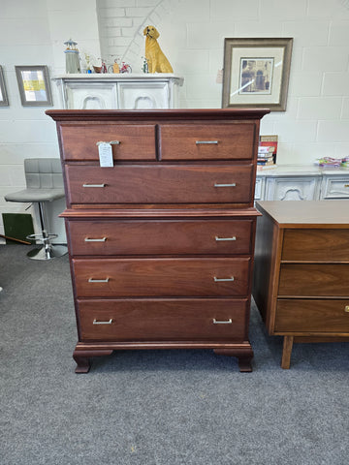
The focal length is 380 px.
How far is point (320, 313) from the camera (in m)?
1.705
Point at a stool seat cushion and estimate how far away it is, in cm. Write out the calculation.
Location: (35, 195)
Endpoints: (5, 197), (63, 193)
Size in pixels = √((63 - 5)² + (197 - 193)²) = 58 px
True size ≈ 43.0 cm
Distance from the camera = focal length × true size / size in pixels = 380 × 43.0 / 58 = 281.7 cm
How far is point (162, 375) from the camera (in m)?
1.777
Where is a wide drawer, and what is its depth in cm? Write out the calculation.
Location: (160, 184)
Endpoints: (67, 182), (251, 184)
Size in pixels = √((251 - 67)² + (184 - 182)²) = 184 px
True size ≈ 75.8 cm
Distance from the camera = focal length × true size / size in pixels = 380 × 75.8 / 184 = 156.5 cm
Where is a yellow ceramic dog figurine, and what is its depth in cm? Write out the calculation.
Location: (155, 52)
Endpoints: (146, 26), (162, 72)
Size in pixels = √((162 - 146)² + (72 - 26)²) = 49 px
True size ≈ 32.7 cm
Distance from the camera = focal length × true size / size in pixels = 380 × 32.7 / 49 = 253.6 cm
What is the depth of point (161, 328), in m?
1.750
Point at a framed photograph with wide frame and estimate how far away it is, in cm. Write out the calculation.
Location: (256, 73)
Endpoints: (241, 107), (270, 38)
Size in pixels = √((270 - 241)² + (107 - 38)²) = 75 px
True size ≈ 55.8 cm
Distance from the camera = focal length × true size / size in pixels = 380 × 55.8 / 75 = 282.7 cm
